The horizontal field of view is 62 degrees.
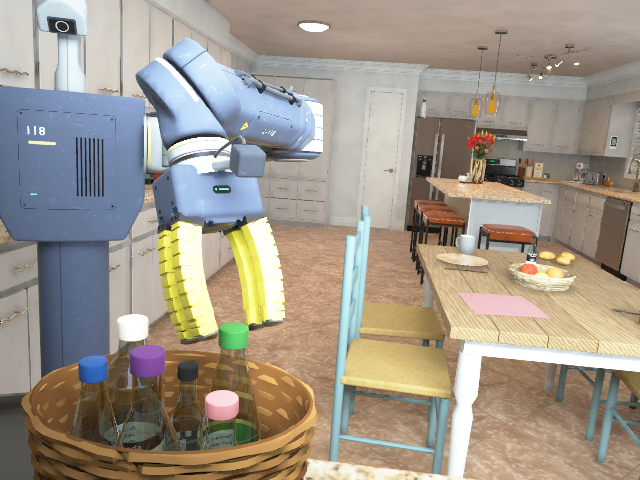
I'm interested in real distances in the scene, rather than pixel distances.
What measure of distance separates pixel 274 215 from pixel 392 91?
2512mm

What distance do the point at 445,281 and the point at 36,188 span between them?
1.62 m

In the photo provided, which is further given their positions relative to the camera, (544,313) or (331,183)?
(331,183)

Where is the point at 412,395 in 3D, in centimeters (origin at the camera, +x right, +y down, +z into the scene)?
(49.3, 82.9, 285.0)

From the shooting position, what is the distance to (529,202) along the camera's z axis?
4636 mm

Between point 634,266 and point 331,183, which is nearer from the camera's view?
point 634,266

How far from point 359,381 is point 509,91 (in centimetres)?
720.1

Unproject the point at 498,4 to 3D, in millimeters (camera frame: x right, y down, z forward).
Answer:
(1409, -1859, 4219)

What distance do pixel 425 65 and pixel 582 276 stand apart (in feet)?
19.01

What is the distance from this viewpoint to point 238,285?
4670 mm

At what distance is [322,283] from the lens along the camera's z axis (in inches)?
193.71

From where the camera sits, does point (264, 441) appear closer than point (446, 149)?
Yes

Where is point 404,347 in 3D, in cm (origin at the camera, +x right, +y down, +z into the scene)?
(36.3, 46.2, 229.9)

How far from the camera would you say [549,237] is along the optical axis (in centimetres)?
815.0

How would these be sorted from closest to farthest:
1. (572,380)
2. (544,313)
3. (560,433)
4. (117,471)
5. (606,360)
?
(117,471), (606,360), (544,313), (560,433), (572,380)

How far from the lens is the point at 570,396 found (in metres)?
2.97

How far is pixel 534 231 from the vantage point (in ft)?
16.00

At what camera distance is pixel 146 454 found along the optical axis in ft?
1.28

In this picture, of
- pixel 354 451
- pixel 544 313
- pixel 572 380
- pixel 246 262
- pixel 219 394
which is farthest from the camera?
pixel 572 380

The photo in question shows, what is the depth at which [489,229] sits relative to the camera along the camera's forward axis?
4.52m

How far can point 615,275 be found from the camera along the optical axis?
19.849 ft

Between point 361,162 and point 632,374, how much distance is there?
6.17 m

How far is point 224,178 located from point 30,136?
748mm
